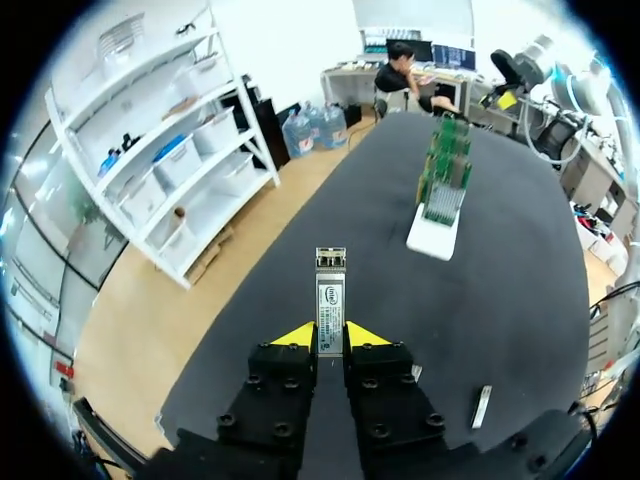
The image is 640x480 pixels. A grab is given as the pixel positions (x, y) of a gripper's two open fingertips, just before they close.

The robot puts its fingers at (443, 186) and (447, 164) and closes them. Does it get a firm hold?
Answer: Yes

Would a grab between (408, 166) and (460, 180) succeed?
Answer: No

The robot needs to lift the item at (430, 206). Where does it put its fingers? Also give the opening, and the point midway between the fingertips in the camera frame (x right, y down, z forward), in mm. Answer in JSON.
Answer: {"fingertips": [[420, 167], [471, 182]], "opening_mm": 75, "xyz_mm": [156, -94, 240]}

